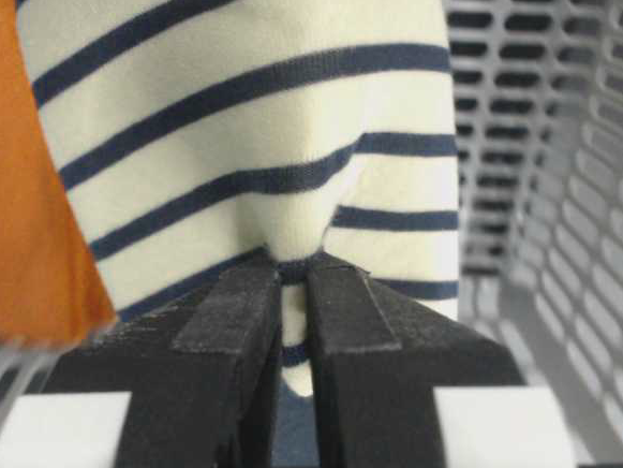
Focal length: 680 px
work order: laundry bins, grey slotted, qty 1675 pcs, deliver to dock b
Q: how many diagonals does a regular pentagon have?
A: a regular pentagon has five diagonals.
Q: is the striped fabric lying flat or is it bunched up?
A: it's bunched and creased where the gripper fingers meet it.
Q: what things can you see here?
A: there's a cream and navy striped cloth, something orange that looks like fabric, a grey basket with slots, and the black and white gripper fingers.
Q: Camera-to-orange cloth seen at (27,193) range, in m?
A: Around 0.281 m.
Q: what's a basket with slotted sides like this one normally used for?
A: holding laundry or other household stuff
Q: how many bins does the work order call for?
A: 1675 pcs
